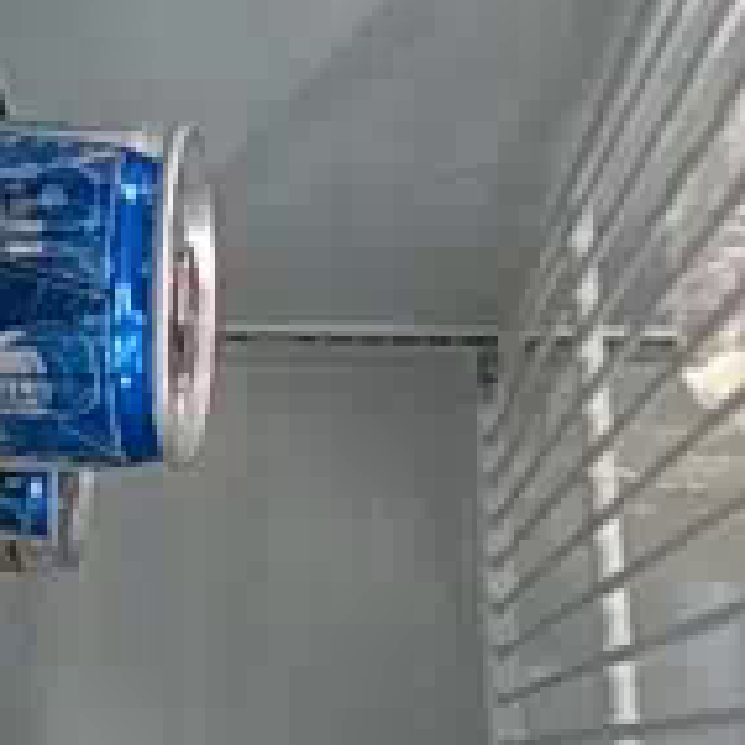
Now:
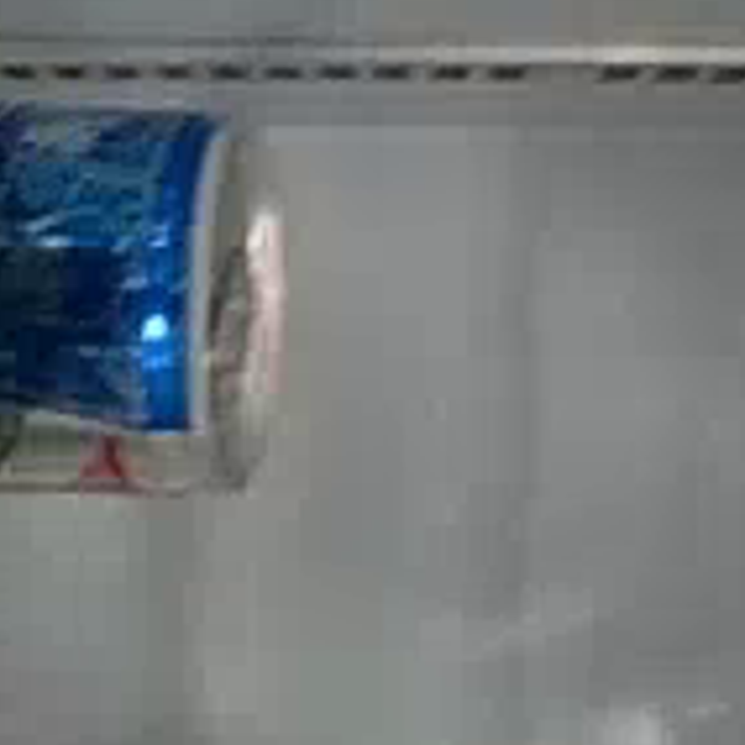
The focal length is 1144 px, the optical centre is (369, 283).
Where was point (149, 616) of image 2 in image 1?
[8, 688]
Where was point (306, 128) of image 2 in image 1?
hidden
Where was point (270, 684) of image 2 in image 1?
[87, 729]
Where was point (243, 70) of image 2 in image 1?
hidden
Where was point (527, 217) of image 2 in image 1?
[256, 426]
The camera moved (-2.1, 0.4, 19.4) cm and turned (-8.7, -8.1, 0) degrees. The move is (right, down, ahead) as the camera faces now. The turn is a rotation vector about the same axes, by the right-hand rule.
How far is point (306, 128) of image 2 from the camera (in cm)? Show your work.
Same point in image 1: hidden, so can't triangulate
Depth ~ 31.5 cm
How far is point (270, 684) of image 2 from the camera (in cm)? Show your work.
Same point in image 1: (87, 729)
Lens distortion: small
Corrected for the turn = (87, 729) rotated by (8.7, 8.1, 0) degrees = (263, 531)
Parallax in y = 531 - 684 = -153 px
Pixels from centre = 531 - 283 = 248 px
Depth = (focal length * move down - pixels from centre * move ahead) / parallax = (1144 * 0.4 - 248 * 19.4) / (-153) = (457.6 - 4811.2) / (-153) = -4353.6 / (-153) = 28.5 cm
